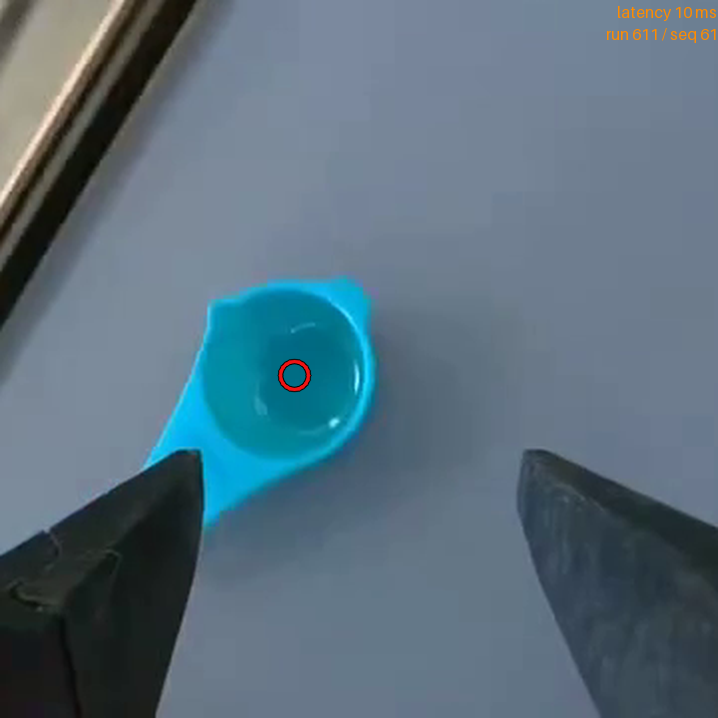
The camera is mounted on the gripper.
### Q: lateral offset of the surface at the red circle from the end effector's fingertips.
1.5cm to the left, roughly.

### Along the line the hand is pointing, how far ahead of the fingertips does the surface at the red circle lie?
14.5cm forward.

